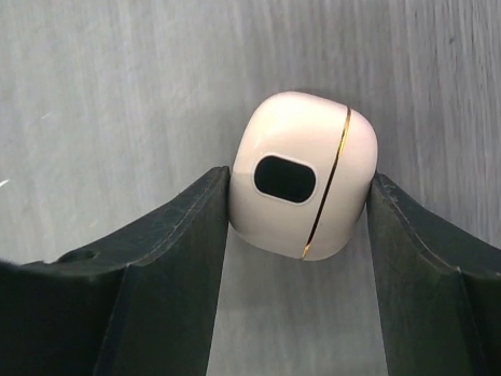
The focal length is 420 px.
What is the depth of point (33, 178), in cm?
15.4
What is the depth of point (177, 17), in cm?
15.2
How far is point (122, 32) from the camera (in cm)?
15.1
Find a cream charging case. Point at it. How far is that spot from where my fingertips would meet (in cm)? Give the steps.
Where the fingertips would meet: at (297, 184), depth ≈ 14.9 cm
Cream charging case: at (307, 155), depth ≈ 12.7 cm
Ahead = object depth - fingertip depth = 12.7 - 14.9 = -2.2 cm
Right of the fingertips ≈ 0.3 cm
Down from the fingertips ≈ -1.1 cm
Straight-line distance = √(ahead² + right² + down²) = √((-2.2)² + 0.3² + (-1.1)²) = 2.5 cm
